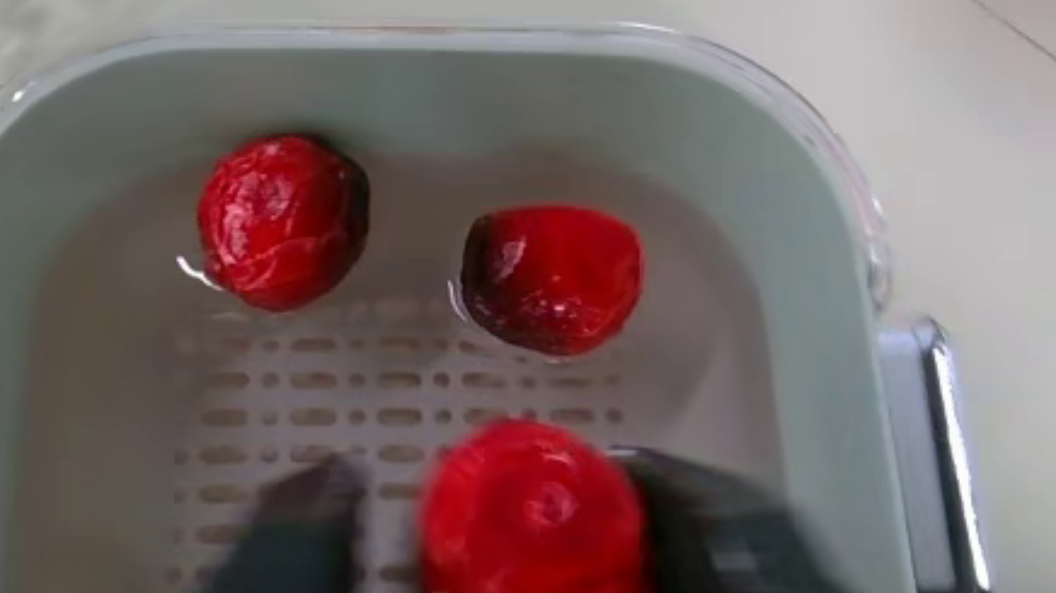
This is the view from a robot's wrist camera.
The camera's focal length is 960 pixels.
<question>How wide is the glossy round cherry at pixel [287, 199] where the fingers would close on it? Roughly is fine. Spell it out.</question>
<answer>twenty-seven millimetres</answer>
